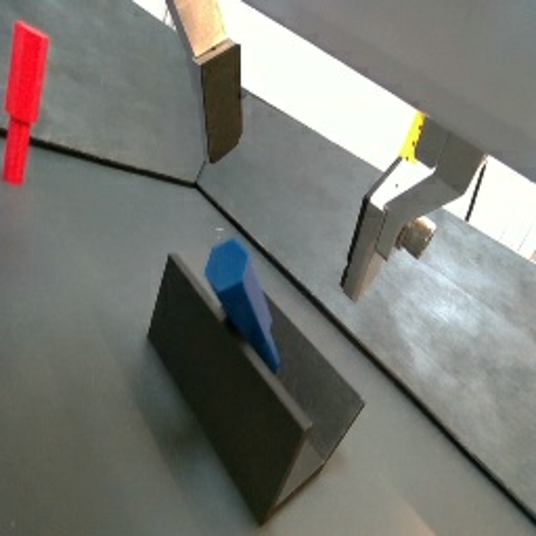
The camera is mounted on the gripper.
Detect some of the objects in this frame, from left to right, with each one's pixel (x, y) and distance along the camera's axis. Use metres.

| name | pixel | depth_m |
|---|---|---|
| red plastic peg | [30, 45] | 0.258 |
| blue plastic peg | [229, 269] | 0.153 |

